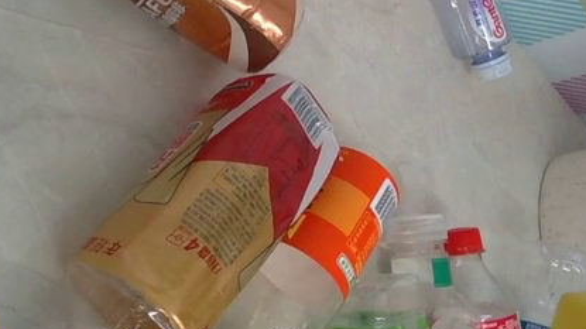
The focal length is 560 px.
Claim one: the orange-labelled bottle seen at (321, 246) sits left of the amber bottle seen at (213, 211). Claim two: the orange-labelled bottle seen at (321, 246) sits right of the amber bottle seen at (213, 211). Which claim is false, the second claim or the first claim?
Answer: The first claim
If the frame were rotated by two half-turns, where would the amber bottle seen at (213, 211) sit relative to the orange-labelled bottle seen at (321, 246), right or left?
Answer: Left
